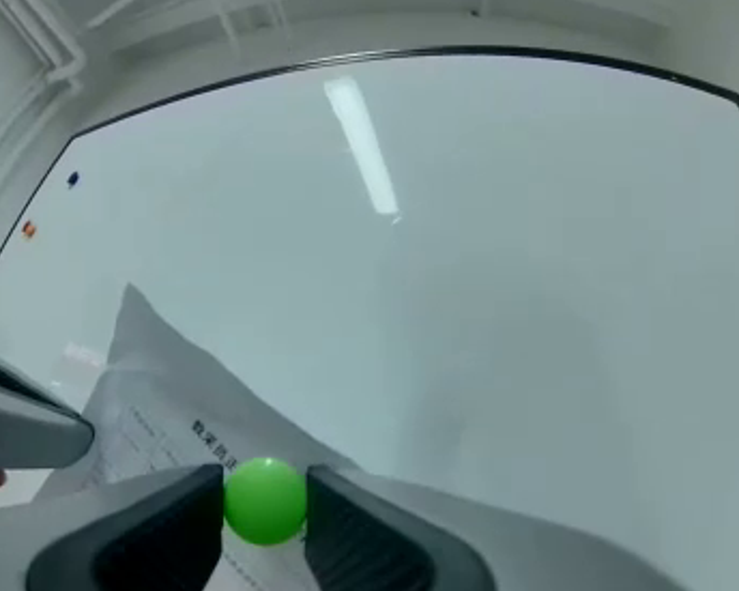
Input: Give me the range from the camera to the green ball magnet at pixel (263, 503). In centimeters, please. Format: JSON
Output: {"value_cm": 9.4}
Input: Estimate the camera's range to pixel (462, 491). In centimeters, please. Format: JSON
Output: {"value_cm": 17.0}
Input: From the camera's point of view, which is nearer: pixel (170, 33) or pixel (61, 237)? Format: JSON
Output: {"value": "pixel (61, 237)"}
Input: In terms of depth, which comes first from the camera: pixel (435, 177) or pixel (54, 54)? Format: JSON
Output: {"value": "pixel (435, 177)"}
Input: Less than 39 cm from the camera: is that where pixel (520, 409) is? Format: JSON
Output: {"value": true}
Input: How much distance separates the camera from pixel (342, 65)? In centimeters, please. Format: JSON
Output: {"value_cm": 35.4}
